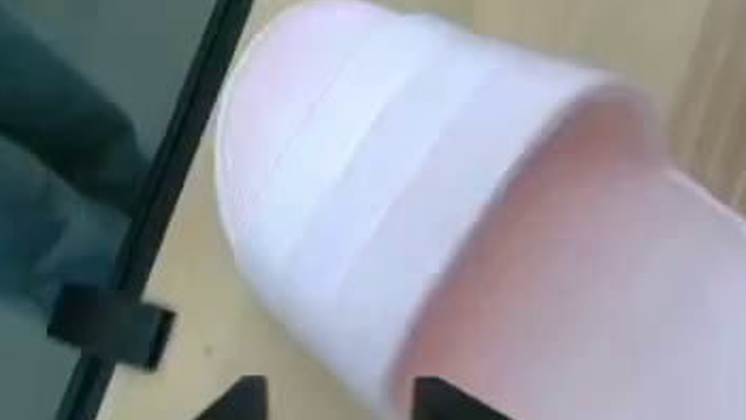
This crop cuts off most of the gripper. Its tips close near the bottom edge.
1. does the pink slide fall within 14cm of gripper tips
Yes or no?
yes
